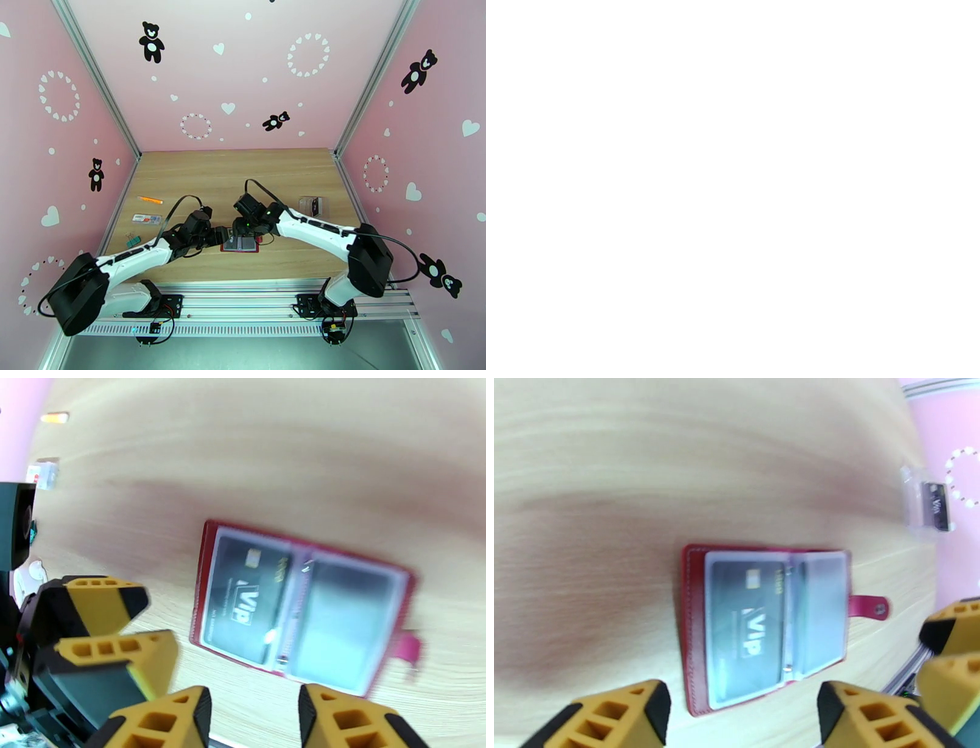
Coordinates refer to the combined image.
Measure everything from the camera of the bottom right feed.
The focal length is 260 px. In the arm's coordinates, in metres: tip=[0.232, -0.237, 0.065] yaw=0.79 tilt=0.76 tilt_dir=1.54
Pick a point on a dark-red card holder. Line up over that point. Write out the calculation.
Dark-red card holder: at (691, 633)
Going straight down, the gripper lands at: (689, 657)
Gap right in the picture ≈ 0.002 m
Gap up in the picture ≈ 0.013 m
Picture right, in the arm's axes = (cos(yaw), sin(yaw)) = (cos(0.79), sin(0.79)) = (0.704, 0.710)
Picture up, in the arm's axes = (-sin(yaw), cos(yaw)) = (-0.710, 0.704)
Move = gap right * picture right + gap up * picture up = 0.002 * (0.704, 0.710) + 0.013 * (-0.710, 0.704) = (-0.008, 0.011) m
New position = tip + move = (0.232, -0.237) + (-0.008, 0.011) = (0.224, -0.226) m
Length of the move = sqrt((-0.008)^2 + 0.011^2) = 0.014 m
Lined up already (within 0.02 m)? 0.014 < 0.02, so yes
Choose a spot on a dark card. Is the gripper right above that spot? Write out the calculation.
Dark card: at (749, 622)
Going straight down, the gripper lands at: (689, 657)
Gap right in the picture ≈ 0.037 m
Gap up in the picture ≈ 0.017 m
Picture right, in the arm's axes = (cos(yaw), sin(yaw)) = (cos(0.79), sin(0.79)) = (0.704, 0.710)
Picture up, in the arm's axes = (-sin(yaw), cos(yaw)) = (-0.710, 0.704)
Move = gap right * picture right + gap up * picture up = 0.037 * (0.704, 0.710) + 0.017 * (-0.710, 0.704) = (0.014, 0.038) m
New position = tip + move = (0.232, -0.237) + (0.014, 0.038) = (0.246, -0.199) m
Length of the move = sqrt(0.014^2 + 0.038^2) = 0.040 m
Lined up (within 0.02 m)? 0.040 >= 0.02, so no
